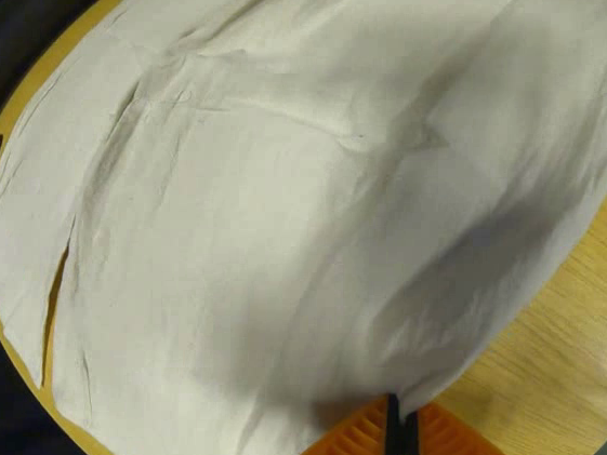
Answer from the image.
Point 175,142 vs point 343,209: how much deeper into the scene is the first, in mm?

My estimate is 28 millimetres.

Between the trousers seen at 317,169 and point 198,120, what's the distance, in mm?

Close to 78 millimetres.

Kindly provide the distance between point 192,447 and point 132,229. Report lengths in mm.

It's about 150 millimetres.

